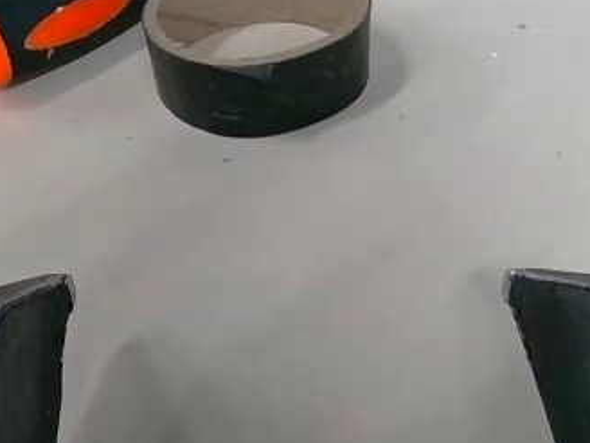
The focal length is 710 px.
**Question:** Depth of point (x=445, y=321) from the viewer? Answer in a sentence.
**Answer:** From the viewpoint of this photo, point (x=445, y=321) is 11.9 cm away.

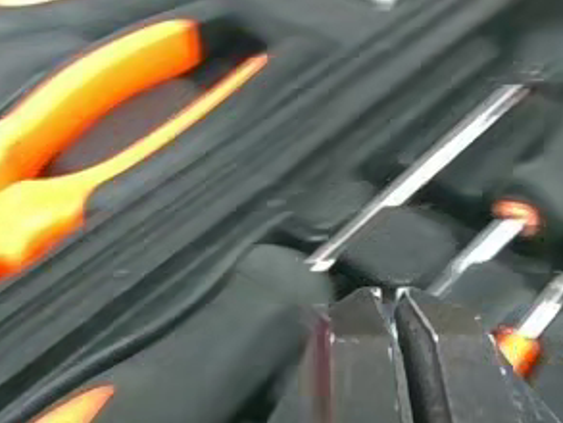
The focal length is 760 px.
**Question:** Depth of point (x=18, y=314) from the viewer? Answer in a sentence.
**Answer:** From the viewpoint of this photo, point (x=18, y=314) is 13.9 cm away.

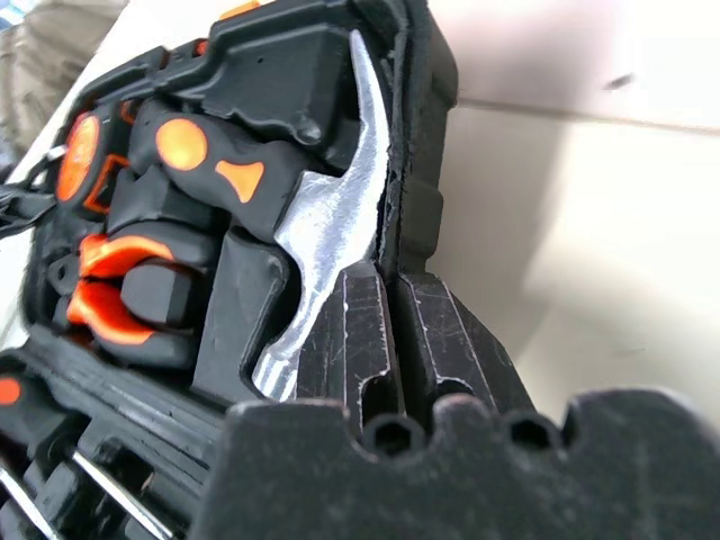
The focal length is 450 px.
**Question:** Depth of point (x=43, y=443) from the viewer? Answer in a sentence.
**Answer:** From the viewpoint of this photo, point (x=43, y=443) is 16.8 cm away.

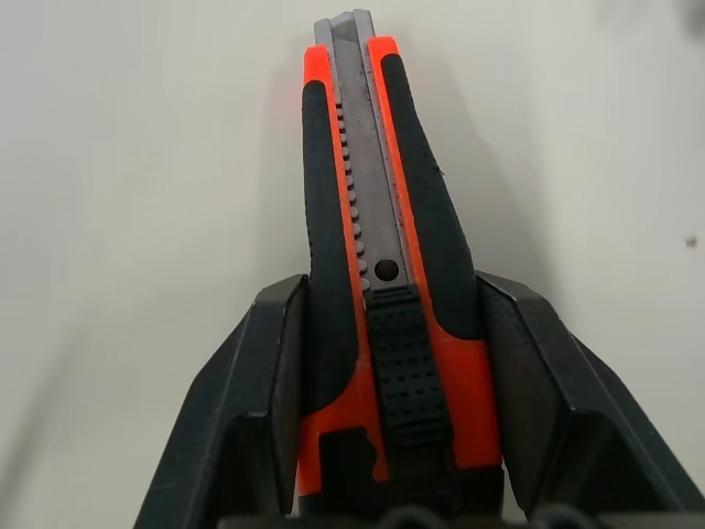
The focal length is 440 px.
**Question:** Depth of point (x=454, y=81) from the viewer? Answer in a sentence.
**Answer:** From the viewpoint of this photo, point (x=454, y=81) is 13.8 cm away.

